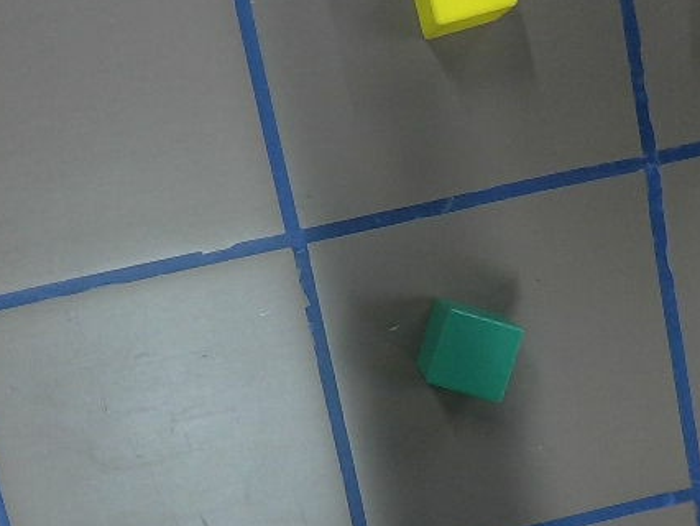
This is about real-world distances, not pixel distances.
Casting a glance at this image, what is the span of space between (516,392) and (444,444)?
6.2 centimetres

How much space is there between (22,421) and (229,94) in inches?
10.32

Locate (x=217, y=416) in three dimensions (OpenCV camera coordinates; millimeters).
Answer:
(-91, 106, 519)

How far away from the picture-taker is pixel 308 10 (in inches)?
19.35

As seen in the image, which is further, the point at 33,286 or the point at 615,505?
the point at 615,505

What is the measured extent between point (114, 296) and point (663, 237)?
0.374 meters

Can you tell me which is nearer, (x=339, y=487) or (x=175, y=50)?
(x=175, y=50)

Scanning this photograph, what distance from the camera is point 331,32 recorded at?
0.494 metres

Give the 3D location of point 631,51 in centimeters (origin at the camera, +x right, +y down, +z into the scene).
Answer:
(18.5, -13.9, 50.8)

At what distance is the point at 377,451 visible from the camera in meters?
0.529

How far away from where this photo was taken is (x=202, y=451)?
20.52 inches

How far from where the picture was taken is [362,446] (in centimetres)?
52.8

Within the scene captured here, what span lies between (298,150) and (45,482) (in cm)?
28.7

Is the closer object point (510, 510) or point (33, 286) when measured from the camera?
point (33, 286)

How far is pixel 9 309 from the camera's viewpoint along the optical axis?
1.644ft

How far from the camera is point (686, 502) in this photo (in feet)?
1.799

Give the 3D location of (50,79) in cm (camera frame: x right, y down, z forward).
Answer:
(-19.3, -11.8, 48.6)

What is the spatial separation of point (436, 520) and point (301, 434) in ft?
0.377

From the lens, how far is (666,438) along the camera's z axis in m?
0.542

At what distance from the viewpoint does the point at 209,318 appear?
51.1 centimetres

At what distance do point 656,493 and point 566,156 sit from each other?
250 millimetres
